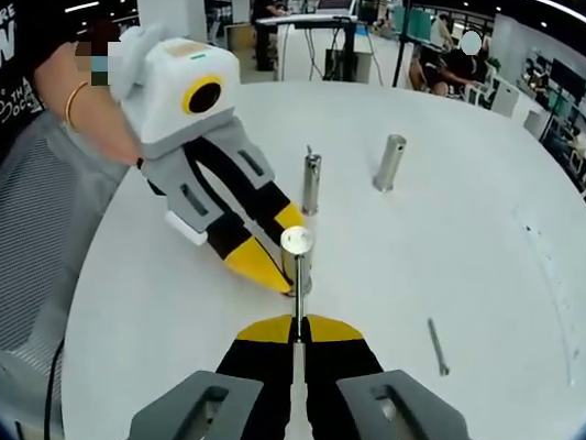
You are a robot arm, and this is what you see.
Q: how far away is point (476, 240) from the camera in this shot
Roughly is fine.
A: Its depth is about 21 cm.
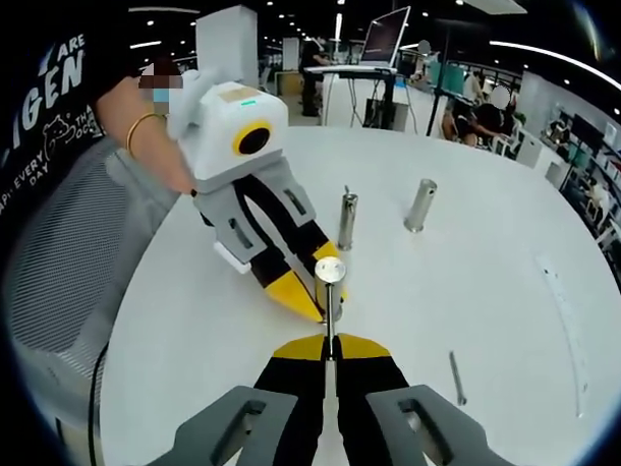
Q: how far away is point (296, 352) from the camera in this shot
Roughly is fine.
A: Its depth is about 9 cm.
